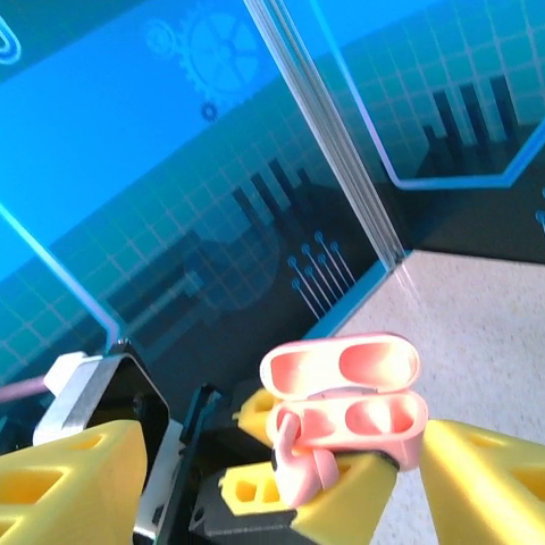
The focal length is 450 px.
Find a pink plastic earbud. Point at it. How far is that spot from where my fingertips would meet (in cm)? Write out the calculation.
Where the fingertips would meet: at (281, 442), depth ~ 9.3 cm
Pink plastic earbud: at (304, 474), depth ~ 14.5 cm
Forward = object depth - fingertip depth = 14.5 - 9.3 = 5.2 cm
Right of the fingertips ~ 0.8 cm
Down from the fingertips ~ 3.0 cm
Distance = sqrt(forward**2 + right**2 + down**2) = sqrt(5.2**2 + 0.8**2 + 3.0**2) = 6.1 cm
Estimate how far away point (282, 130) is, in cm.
77.7
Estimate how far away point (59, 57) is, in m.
0.587
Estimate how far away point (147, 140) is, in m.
0.662
